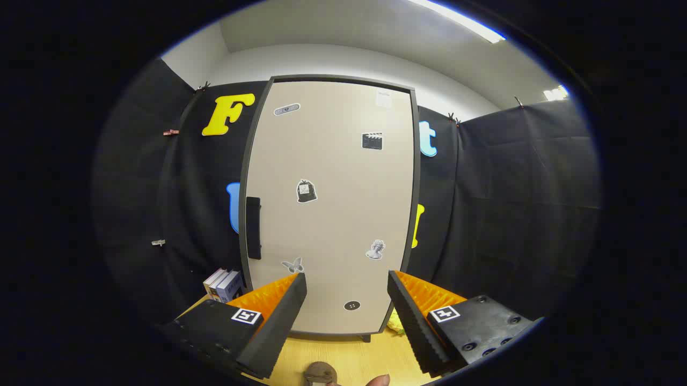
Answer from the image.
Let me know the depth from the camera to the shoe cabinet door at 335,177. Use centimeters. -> 34.5 cm.
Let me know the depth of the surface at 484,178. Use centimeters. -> 85.5 cm.
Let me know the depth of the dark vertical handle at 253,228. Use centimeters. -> 32.8 cm.
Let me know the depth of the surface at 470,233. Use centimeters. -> 92.4 cm.
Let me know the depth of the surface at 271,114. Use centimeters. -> 32.5 cm.
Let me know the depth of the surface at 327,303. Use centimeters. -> 35.9 cm.
